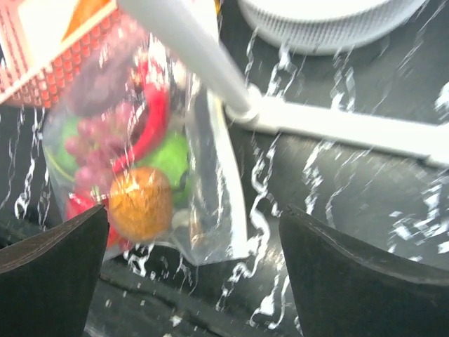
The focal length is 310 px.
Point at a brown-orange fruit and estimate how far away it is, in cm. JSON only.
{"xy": [141, 203], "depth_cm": 24.4}
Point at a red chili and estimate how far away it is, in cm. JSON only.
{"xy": [153, 116], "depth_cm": 28.1}
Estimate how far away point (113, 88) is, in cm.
32.7
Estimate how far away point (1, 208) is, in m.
0.470
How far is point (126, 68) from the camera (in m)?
0.327
